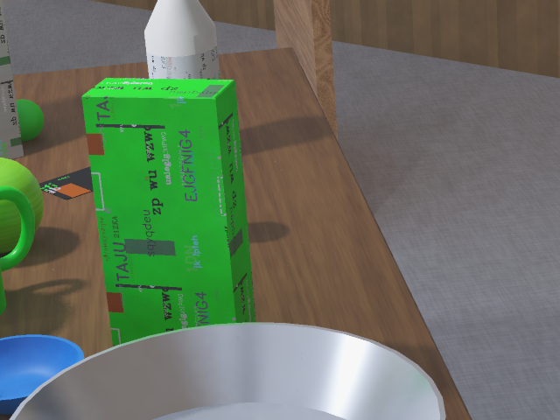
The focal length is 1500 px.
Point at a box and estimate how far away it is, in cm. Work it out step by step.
Location: (169, 204)
Edges: (96, 213), (244, 195)
Size in the image = √((244 − 96)² + (213 − 195)²) = 149 px
True size ≈ 9.7 cm
Depth = focal length × true size ÷ size in the image = 1500 × 9.7 ÷ 149 = 97.7 cm
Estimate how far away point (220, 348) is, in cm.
91.8
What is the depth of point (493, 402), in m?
2.130
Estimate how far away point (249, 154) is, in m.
1.355
